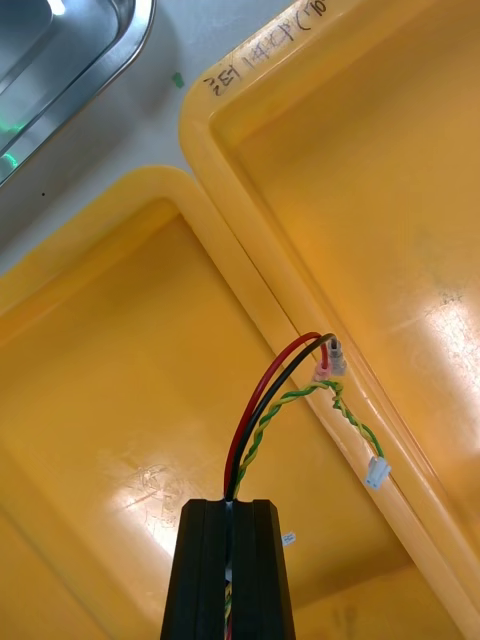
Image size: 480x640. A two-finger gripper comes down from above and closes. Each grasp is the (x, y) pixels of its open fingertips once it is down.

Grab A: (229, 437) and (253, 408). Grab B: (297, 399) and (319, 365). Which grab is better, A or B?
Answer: B

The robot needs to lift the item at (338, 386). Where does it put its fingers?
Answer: [[265, 359], [380, 432]]

